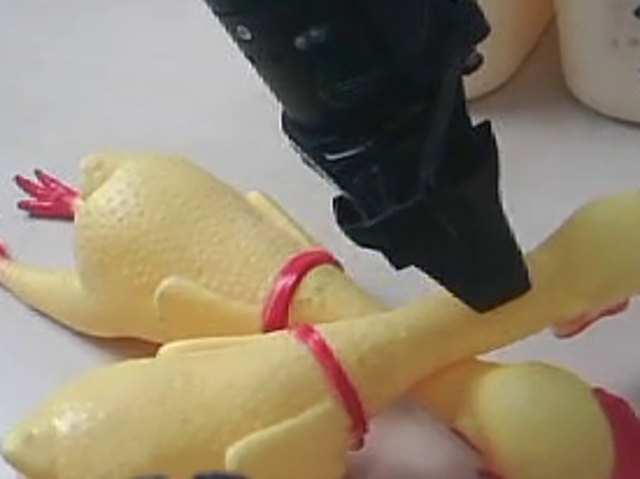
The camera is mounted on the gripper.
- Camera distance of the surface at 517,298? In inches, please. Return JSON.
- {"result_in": 16.8}
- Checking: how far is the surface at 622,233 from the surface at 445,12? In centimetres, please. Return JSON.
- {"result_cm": 12.7}
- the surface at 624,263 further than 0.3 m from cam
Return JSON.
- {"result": true}
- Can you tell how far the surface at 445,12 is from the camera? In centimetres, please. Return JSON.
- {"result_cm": 34.4}
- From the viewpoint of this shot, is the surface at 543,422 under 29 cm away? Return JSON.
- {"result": false}
